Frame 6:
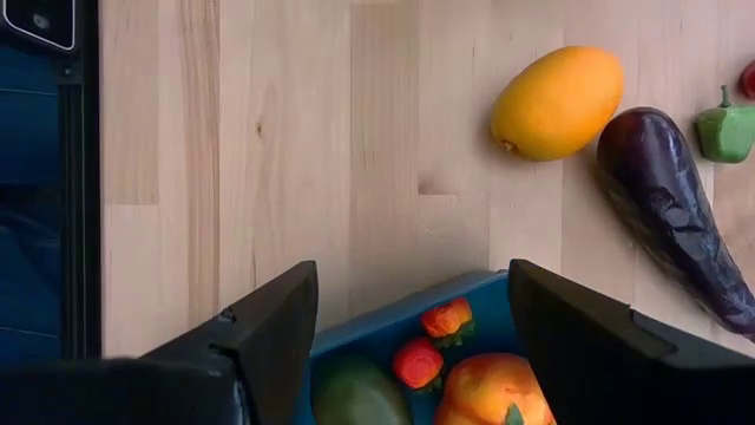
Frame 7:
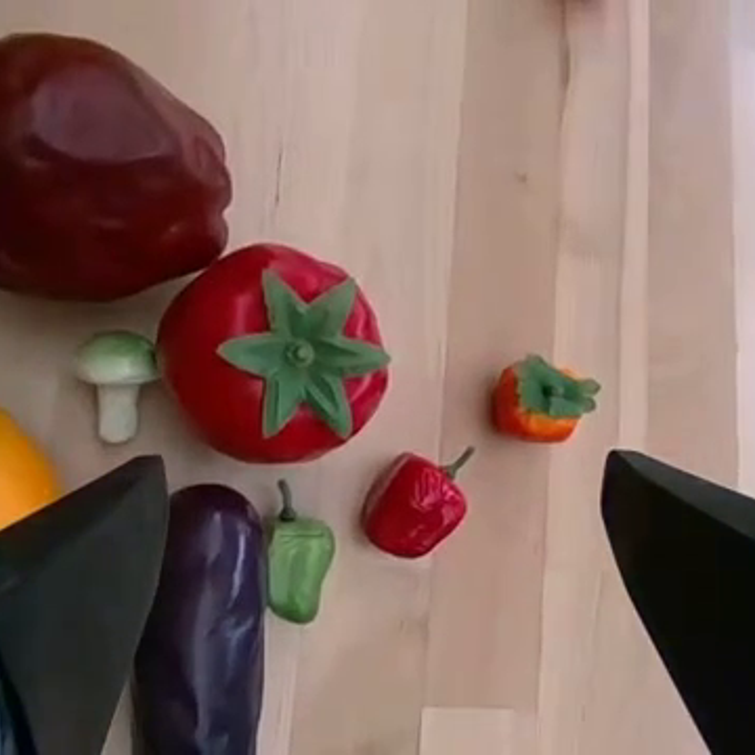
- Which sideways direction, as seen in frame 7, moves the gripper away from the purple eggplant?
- right
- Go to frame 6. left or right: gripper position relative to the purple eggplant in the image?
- left
